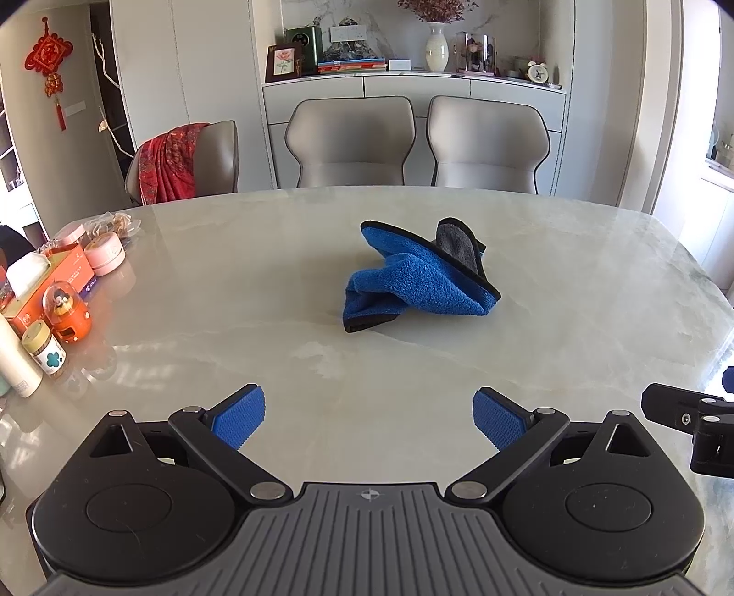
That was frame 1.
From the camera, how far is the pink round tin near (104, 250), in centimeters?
49
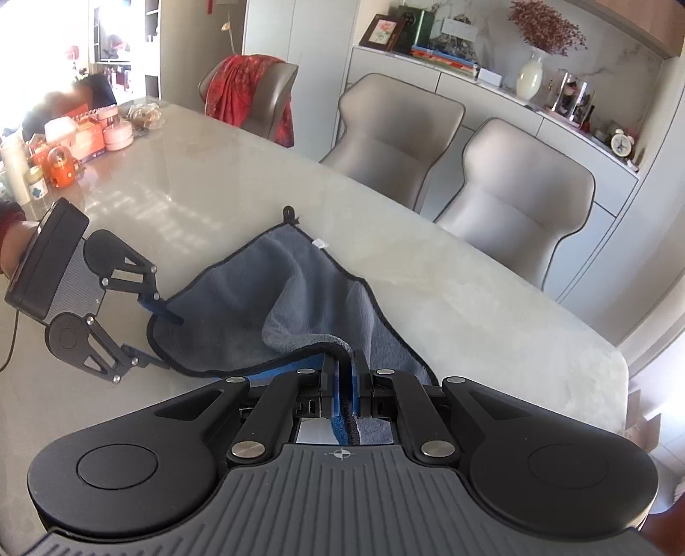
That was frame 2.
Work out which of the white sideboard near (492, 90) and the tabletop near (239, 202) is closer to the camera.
tabletop
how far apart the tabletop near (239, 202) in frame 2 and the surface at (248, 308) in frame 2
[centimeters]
24
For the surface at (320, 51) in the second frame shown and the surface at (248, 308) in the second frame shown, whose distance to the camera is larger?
surface at (320, 51) in the second frame shown
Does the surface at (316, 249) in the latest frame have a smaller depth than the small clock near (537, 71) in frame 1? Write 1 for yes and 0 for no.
1
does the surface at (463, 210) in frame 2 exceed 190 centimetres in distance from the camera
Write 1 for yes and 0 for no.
0
